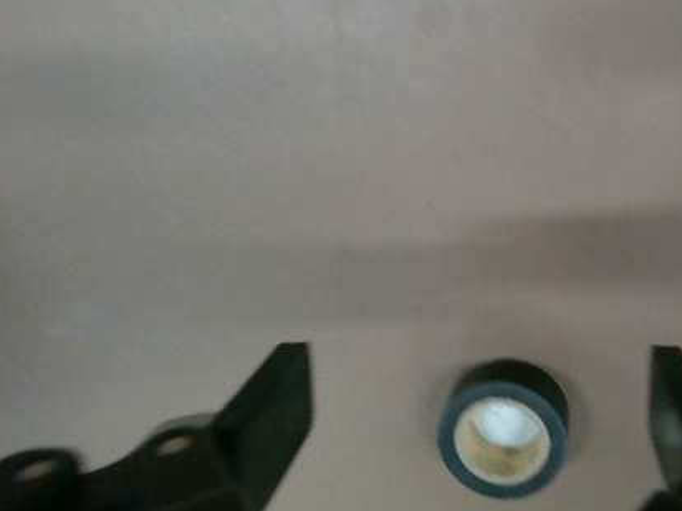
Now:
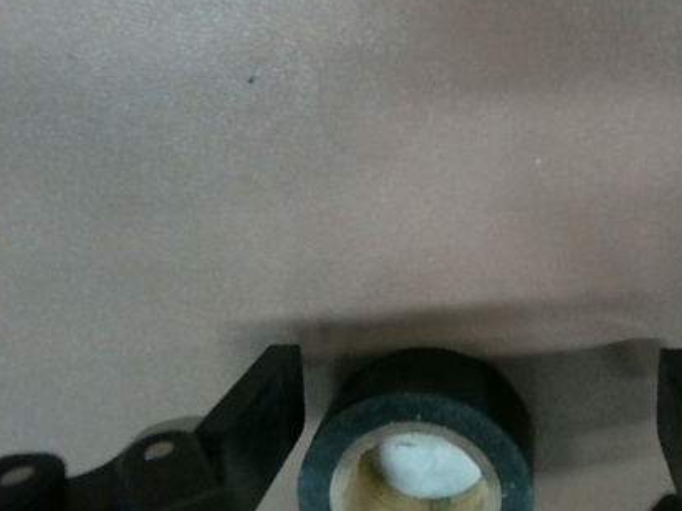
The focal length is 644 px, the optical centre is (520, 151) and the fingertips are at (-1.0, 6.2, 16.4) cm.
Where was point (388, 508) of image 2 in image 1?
[484, 454]
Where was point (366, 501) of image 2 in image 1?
[473, 448]
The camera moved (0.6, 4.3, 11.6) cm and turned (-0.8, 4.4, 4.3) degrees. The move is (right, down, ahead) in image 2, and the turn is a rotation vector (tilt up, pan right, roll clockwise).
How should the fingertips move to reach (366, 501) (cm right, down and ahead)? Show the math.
Same point in image 1: (473, 448)
Lens distortion: small
With the camera's turn undone = (473, 448) rotated by (0.8, -4.4, -4.3) degrees = (446, 444)
Disparity in x = 446 - 366 = 80 px
Pixels from centre = 446 - 520 = -74 px
Depth = (focal length * move right - pixels from centre * move ahead) / disparity = (644 * 0.6 - (-74) * 11.6) / 80 = (386.4 - (-858.4)) / 80 = 1244.8 / 80 = 15.6 cm
Right of the camera = (x - centre x) * depth / focal length = (366 - 520) * 15.6 / 644 = -3.7 cm
Down from the camera = (y - centre y) * depth / focal length = (501 - 151) * 15.6 / 644 = 8.5 cm
From the fingertips = (right, down, depth) - fingertips = (-3.7, 8.5, 15.6) - (-1.0, 6.2, 16.4) = (-2.7, 2.3, -0.8) cm
Between the fingers? no
